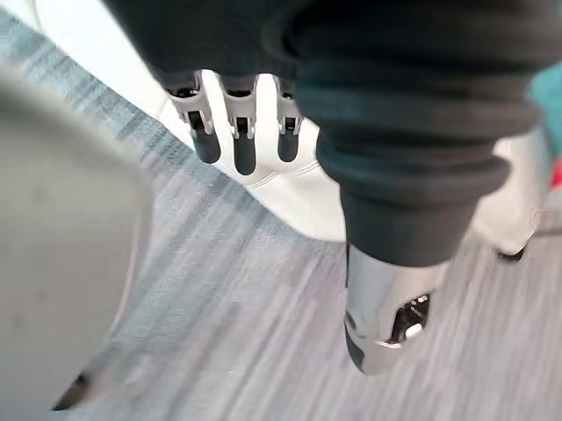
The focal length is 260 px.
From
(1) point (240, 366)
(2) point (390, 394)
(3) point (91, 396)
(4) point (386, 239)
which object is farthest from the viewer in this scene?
(2) point (390, 394)

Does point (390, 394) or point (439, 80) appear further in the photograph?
point (390, 394)

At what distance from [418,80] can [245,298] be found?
0.634 metres

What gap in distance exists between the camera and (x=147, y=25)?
0.069m

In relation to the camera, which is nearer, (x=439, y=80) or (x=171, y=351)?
(x=439, y=80)

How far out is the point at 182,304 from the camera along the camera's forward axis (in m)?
0.559

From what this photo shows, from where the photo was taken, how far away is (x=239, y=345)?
0.623 meters

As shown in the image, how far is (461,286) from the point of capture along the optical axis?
110.1cm

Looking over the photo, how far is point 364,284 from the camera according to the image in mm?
106

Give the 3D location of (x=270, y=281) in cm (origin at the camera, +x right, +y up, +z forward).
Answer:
(-4.5, -16.1, 66.7)

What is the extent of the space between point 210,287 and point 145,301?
0.127m

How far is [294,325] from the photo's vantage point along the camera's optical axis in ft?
2.298

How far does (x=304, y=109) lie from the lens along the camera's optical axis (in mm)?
68

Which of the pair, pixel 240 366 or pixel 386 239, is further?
pixel 240 366

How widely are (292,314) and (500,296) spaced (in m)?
1.164

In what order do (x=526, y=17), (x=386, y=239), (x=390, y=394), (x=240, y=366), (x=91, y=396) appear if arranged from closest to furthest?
(x=526, y=17) → (x=386, y=239) → (x=91, y=396) → (x=240, y=366) → (x=390, y=394)

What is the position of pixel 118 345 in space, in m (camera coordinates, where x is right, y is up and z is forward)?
(-0.318, -0.240, 0.498)

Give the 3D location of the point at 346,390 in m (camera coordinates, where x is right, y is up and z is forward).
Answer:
(0.172, -0.510, 0.780)

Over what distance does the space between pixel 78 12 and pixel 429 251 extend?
466 mm

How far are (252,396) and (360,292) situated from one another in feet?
2.196

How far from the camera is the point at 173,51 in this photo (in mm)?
77

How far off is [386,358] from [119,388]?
570mm

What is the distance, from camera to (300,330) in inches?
27.94
